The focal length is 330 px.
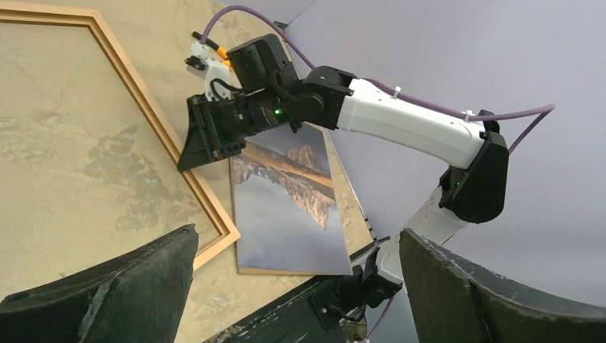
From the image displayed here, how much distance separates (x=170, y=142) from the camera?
55.1 centimetres

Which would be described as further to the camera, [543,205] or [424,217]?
[543,205]

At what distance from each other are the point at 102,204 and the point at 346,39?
0.773 m

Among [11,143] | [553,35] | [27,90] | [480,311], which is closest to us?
[480,311]

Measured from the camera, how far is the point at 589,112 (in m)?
0.636

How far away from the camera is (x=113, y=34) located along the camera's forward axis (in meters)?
0.571

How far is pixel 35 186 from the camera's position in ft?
1.301

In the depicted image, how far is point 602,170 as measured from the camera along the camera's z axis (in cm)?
63.1

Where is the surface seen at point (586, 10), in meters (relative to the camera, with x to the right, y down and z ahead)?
(0.557, -0.317, 0.628)

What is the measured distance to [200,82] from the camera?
670 millimetres

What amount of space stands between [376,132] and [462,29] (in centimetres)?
53.0

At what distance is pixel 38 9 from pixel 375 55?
2.352 feet

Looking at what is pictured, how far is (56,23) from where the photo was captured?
506 millimetres

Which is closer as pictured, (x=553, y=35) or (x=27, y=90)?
(x=27, y=90)

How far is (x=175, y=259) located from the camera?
12.2 centimetres

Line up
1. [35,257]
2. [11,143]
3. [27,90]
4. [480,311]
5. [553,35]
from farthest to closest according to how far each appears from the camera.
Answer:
[553,35]
[27,90]
[11,143]
[35,257]
[480,311]

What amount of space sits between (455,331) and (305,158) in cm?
72.6

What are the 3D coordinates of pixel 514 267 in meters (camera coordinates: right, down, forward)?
(0.494, 0.223, 0.741)

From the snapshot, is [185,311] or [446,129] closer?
[446,129]

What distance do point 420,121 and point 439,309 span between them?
333mm

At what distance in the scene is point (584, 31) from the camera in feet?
2.073

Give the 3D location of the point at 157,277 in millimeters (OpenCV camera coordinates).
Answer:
(-47, 34, 108)

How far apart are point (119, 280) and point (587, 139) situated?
2.757 ft
